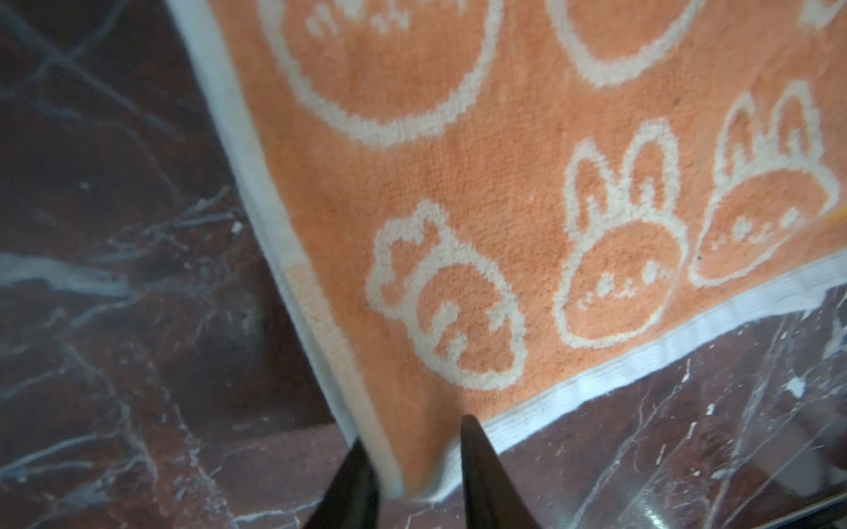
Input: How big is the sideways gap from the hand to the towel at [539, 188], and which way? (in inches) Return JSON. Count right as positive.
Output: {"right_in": 1.3}
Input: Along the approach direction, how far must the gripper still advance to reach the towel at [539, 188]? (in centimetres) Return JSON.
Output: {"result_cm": 2.0}
